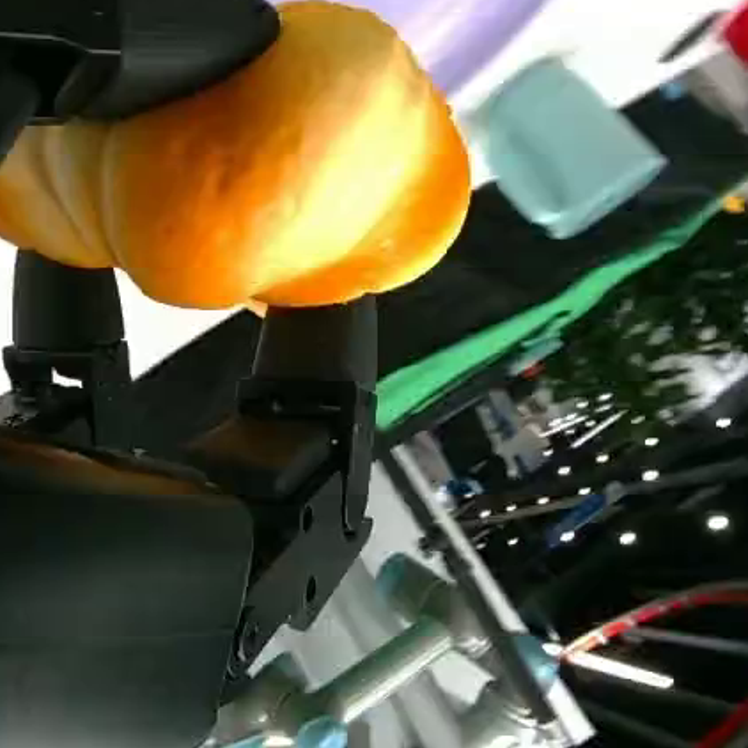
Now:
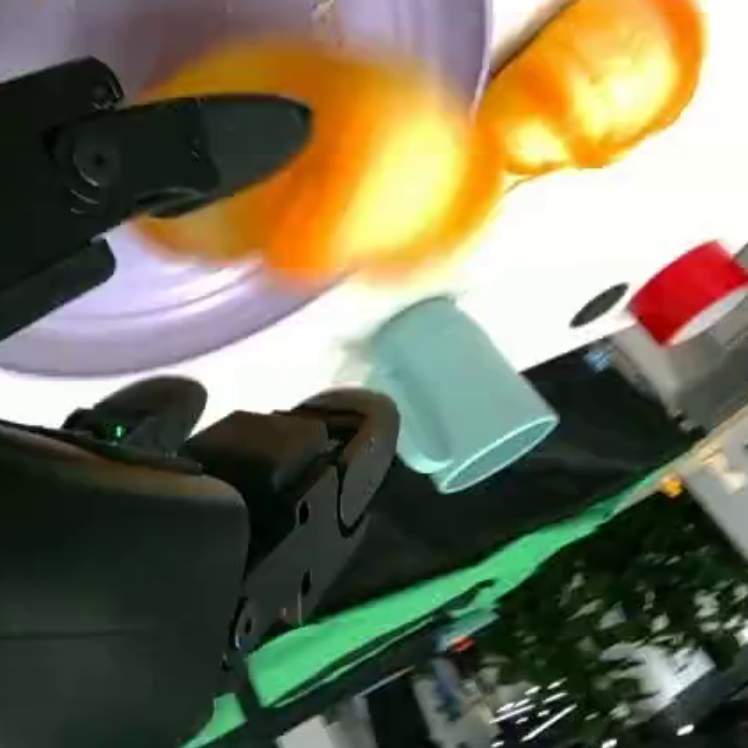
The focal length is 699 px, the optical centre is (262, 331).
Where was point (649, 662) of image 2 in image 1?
[697, 368]
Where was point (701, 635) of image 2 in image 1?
[747, 340]
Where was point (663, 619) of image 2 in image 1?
[713, 330]
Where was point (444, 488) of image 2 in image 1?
[559, 235]
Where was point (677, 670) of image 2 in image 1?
[723, 373]
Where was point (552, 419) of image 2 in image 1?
[661, 161]
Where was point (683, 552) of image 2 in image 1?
[736, 266]
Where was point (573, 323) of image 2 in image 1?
[664, 58]
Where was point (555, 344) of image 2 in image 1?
[643, 83]
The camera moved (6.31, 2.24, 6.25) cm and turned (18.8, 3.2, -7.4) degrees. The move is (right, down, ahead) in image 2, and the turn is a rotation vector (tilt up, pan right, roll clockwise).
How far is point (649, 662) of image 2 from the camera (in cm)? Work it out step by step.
Match in image 1: (697, 368)
Lens distortion: small
Without the rotation = (697, 368) rotated by (-18.8, -3.2, 7.4) degrees = (656, 664)
Shift in x = 656 − 649 = 7 px, too small to triangulate
Estimated depth ≈ 366.5 cm
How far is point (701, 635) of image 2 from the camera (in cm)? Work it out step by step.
Match in image 1: (747, 340)
Lens distortion: small
Without the rotation = (747, 340) rotated by (-18.8, -3.2, 7.4) degrees = (704, 638)
Shift in x = 704 − 701 = 3 px, too small to triangulate
Estimated depth ≈ 341.4 cm
